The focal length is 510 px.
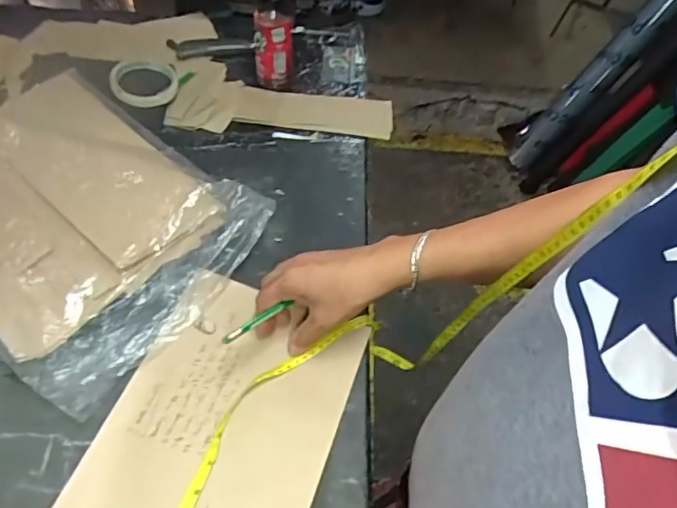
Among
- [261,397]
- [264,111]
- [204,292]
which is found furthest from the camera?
[264,111]

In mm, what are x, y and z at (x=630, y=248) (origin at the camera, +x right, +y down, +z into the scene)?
(148, -3, 260)

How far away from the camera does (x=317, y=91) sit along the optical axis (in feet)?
2.785

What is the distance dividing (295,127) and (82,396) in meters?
0.467

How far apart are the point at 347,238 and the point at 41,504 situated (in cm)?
41.4

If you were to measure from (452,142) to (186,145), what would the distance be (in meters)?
1.566

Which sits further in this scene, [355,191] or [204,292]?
[355,191]

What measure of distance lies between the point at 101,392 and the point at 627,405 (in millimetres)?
442

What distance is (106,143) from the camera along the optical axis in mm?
649

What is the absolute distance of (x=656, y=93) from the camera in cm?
171.0

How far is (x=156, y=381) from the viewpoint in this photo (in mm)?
512

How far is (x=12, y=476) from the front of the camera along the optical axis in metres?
0.460

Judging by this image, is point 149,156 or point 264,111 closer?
point 149,156

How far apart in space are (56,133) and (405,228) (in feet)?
4.429

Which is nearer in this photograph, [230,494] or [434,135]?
[230,494]

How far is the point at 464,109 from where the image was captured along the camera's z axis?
6.689 ft

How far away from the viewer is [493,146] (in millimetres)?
2050

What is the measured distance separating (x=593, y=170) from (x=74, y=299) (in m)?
1.820

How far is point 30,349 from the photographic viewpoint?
0.498m

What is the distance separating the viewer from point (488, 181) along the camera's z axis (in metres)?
1.988

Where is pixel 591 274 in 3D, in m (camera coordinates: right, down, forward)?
(0.134, 0.011, 0.273)

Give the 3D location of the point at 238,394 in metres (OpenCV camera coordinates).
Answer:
(-0.098, 0.138, 0.507)

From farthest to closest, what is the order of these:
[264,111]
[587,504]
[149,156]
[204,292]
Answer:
1. [264,111]
2. [149,156]
3. [204,292]
4. [587,504]
